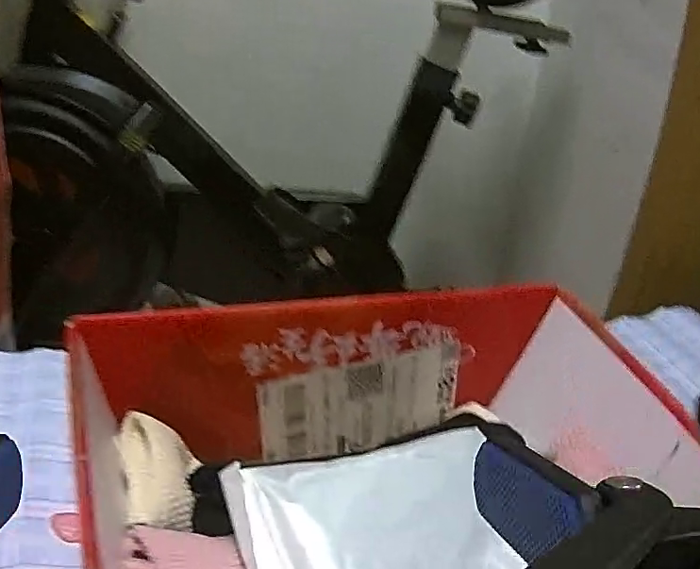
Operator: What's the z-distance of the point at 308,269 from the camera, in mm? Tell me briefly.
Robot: The camera is separated from the point at 308,269 by 1151 mm.
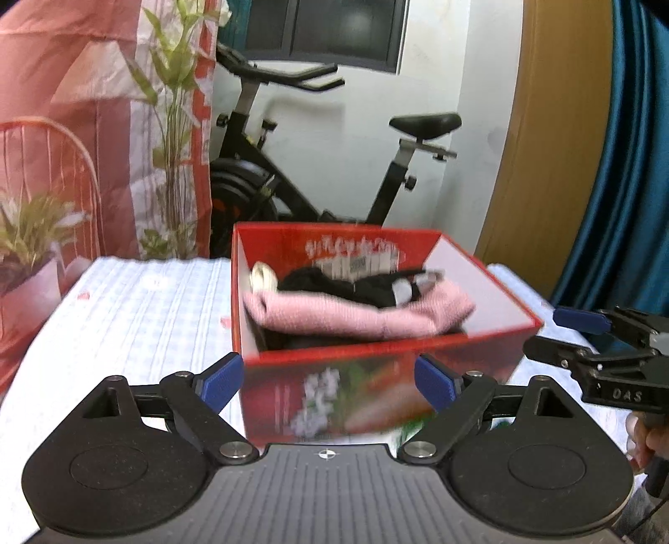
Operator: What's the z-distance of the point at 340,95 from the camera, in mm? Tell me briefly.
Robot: The camera is separated from the point at 340,95 by 1137 mm.
